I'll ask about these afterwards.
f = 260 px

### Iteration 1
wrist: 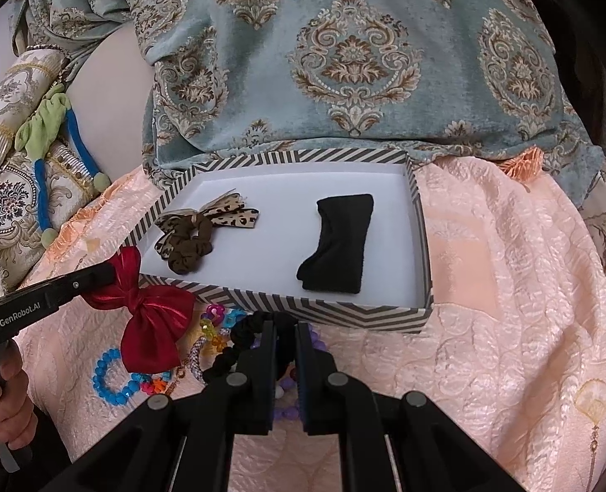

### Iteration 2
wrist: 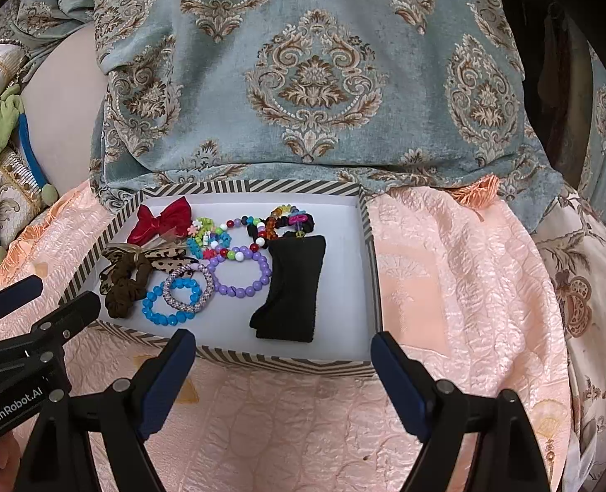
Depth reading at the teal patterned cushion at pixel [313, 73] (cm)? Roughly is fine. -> 32 centimetres
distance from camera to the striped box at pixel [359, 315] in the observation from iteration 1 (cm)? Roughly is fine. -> 16 centimetres
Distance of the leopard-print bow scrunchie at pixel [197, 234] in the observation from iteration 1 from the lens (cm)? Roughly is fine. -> 28 centimetres
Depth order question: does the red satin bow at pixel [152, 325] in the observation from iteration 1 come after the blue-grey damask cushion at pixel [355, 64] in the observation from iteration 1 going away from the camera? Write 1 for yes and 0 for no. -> 0
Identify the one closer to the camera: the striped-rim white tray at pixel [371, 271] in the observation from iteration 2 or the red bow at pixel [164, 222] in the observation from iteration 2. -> the striped-rim white tray
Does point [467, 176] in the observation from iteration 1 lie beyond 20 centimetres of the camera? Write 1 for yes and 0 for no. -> 1
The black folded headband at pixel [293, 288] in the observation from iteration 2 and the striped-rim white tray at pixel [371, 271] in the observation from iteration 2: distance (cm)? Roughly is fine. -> 8 centimetres
